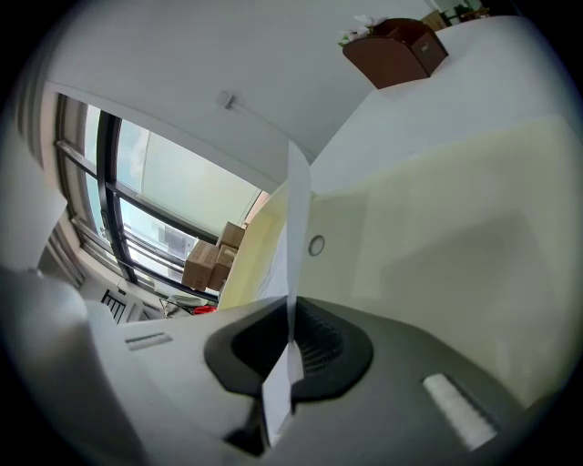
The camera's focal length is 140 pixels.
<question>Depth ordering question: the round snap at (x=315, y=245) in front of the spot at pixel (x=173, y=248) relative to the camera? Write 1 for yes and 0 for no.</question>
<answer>1</answer>
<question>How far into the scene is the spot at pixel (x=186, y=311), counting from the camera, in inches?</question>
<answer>The depth is 74 in.</answer>
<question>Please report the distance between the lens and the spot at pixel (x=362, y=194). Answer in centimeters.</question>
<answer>It's 15 cm away.</answer>
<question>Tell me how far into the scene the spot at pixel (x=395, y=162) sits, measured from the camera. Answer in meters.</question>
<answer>It's roughly 0.12 m from the lens.</answer>
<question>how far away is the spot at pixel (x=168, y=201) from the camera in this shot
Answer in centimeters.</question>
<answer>Close to 118 cm.</answer>
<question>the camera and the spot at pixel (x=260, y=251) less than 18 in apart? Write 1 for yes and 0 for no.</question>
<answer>1</answer>
